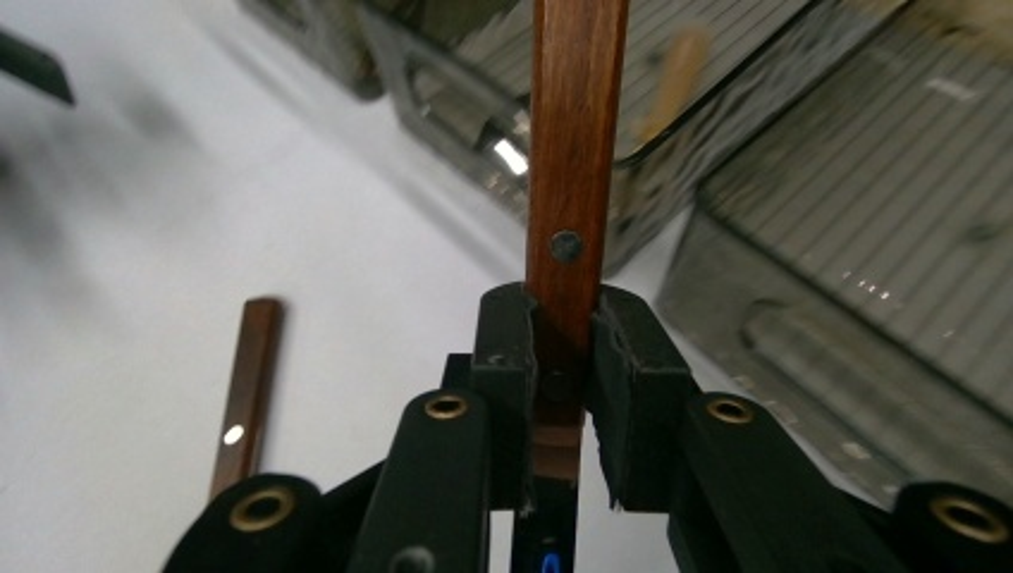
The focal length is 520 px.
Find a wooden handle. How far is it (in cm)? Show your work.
Pixel: (244, 423)
Opposite edges: (229, 396), (269, 403)
Span in the image = √((269 − 229)² + (403 − 396)²) = 41 px
Real span ≈ 1.6 cm
Distance from the camera = focal length × real span ÷ span in the image = 520 × 1.6 ÷ 41 = 20.3 cm
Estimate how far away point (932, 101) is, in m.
0.256
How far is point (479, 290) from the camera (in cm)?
23.0
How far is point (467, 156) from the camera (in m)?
0.239
